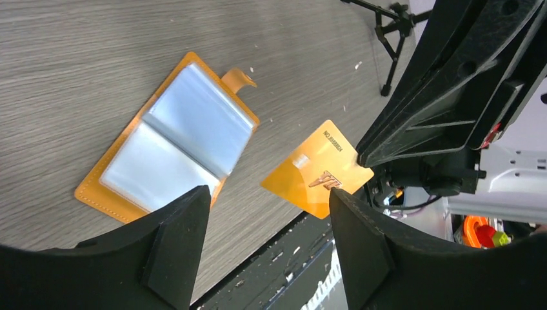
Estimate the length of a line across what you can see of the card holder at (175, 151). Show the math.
Actual size ~ 17.9 cm
Edges: (124, 221), (244, 73)
Apparent size = sqrt((244 - 124)**2 + (221 - 73)**2) = 191 px
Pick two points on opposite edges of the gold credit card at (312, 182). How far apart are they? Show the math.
Actual size ~ 5.2 cm
Edges: (291, 202), (352, 146)
Apparent size = sqrt((352 - 291)**2 + (202 - 146)**2) = 83 px
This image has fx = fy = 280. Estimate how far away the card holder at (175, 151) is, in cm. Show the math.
Distance = focal length * actual size / apparent size = 280 * 17.9 / 191 = 26.2 cm
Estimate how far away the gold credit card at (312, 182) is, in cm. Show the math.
Distance = focal length * actual size / apparent size = 280 * 5.2 / 83 = 17.5 cm
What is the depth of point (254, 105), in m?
0.317
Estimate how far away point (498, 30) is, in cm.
14.5
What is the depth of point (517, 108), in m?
0.174
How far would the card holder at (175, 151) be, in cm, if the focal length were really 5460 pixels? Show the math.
Distance = focal length * actual size / apparent size = 5460 * 17.9 / 191 = 511.7 cm
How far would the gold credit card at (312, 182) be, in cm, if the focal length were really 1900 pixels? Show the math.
Distance = focal length * actual size / apparent size = 1900 * 5.2 / 83 = 119.0 cm
